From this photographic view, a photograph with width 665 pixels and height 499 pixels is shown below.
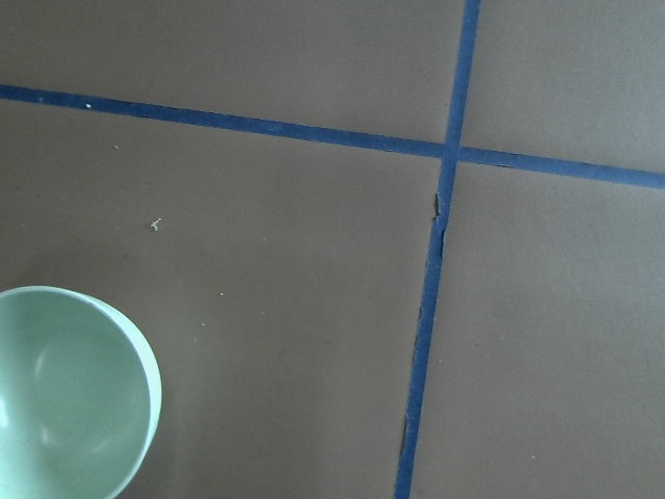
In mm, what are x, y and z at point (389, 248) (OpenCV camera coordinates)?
(37, 1, 322)

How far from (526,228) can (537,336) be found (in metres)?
0.072

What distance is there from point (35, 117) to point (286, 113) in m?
0.177

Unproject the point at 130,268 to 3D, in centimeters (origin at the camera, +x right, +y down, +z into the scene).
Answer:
(-14.0, 1.4, 33.1)

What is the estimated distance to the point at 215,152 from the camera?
329 millimetres

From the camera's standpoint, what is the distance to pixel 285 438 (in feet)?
1.062

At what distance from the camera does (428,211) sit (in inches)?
12.66

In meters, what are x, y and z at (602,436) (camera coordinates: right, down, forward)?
(0.176, 0.123, 0.314)

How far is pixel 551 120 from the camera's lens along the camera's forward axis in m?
0.319

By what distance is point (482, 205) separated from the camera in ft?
1.050

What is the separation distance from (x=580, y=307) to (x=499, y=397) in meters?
0.080

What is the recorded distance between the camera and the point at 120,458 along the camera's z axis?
30.0 cm

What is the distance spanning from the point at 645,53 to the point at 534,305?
7.17 inches

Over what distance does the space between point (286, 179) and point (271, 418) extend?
162 mm

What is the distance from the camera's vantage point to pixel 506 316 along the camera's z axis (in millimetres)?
318

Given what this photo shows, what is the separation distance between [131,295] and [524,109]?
0.294 meters

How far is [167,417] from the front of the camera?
0.330m

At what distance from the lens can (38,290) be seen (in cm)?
27.9
